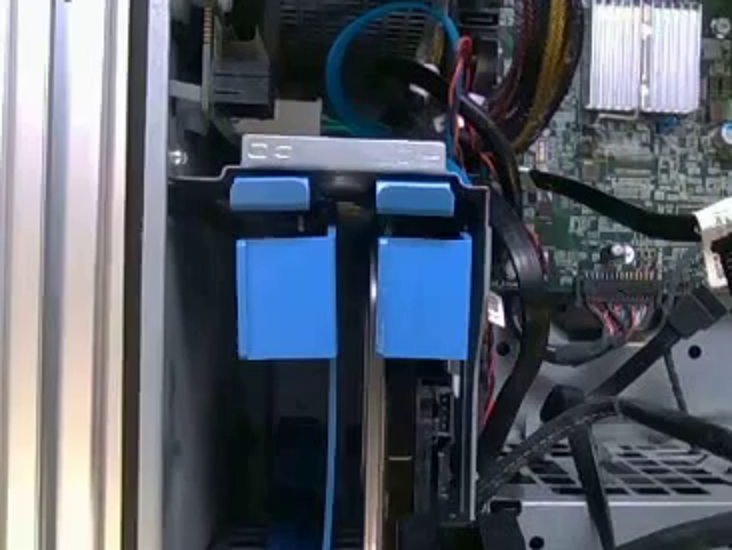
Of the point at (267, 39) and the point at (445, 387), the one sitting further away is the point at (267, 39).
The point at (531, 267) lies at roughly twenty centimetres from the camera.
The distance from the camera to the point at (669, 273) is thirty-one centimetres.
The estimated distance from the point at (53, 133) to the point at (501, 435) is twenty-two centimetres.
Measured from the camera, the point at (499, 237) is twenty-one centimetres away.
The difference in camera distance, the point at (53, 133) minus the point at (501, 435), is nine centimetres.
